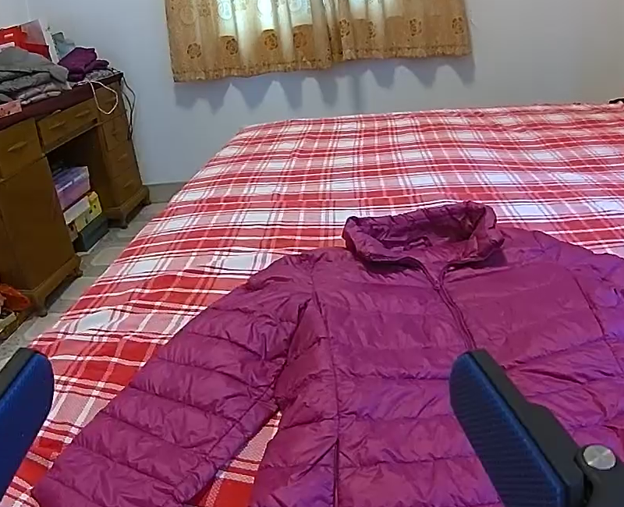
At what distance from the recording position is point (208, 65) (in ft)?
7.306

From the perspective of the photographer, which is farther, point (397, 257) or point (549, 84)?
point (549, 84)

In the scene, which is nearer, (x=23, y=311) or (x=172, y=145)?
(x=23, y=311)

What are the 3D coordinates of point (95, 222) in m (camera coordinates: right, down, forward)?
(-1.063, -0.141, 2.200)

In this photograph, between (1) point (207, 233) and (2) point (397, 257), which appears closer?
(2) point (397, 257)

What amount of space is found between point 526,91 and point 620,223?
1.786 metres

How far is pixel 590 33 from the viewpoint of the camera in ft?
6.506

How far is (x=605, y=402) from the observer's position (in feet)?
1.190

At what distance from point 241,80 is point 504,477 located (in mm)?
2441

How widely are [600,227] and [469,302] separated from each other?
1.092 ft

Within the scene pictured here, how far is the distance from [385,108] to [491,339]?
2.017 meters

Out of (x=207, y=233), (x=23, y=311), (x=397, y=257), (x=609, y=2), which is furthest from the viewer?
(x=609, y=2)

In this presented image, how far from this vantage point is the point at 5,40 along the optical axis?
1.780 meters

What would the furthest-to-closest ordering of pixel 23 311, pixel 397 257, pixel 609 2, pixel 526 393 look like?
pixel 609 2 → pixel 23 311 → pixel 397 257 → pixel 526 393

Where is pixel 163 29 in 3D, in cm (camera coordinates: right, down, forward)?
(-74.7, -115.4, 219.8)

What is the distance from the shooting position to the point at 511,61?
2.124 m

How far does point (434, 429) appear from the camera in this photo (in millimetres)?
381

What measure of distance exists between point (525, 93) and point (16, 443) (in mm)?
2544

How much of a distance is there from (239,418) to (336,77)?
2.114 m

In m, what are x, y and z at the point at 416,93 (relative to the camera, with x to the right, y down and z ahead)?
(0.534, -0.778, 2.265)

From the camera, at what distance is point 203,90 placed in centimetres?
234.7

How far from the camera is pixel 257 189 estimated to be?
99.5 centimetres

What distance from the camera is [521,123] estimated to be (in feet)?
4.170
